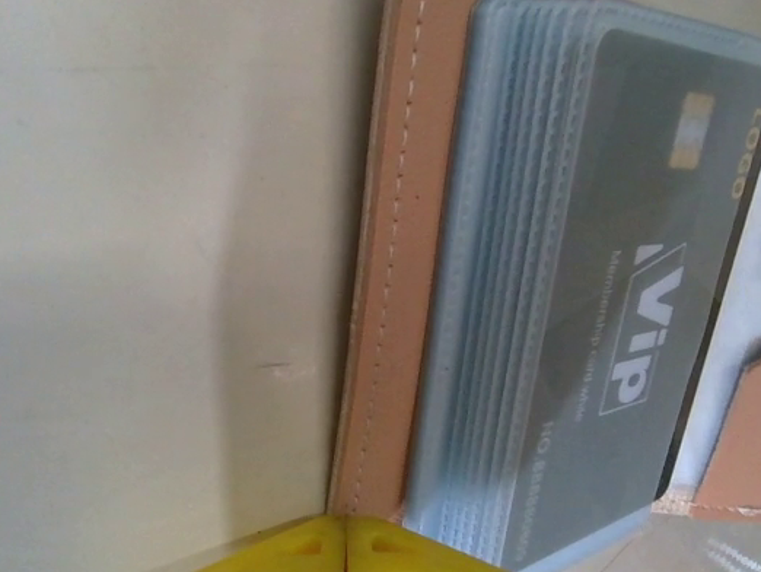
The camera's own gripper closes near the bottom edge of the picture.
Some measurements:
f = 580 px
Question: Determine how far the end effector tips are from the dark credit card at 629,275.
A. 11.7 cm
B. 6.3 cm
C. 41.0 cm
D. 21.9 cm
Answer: B

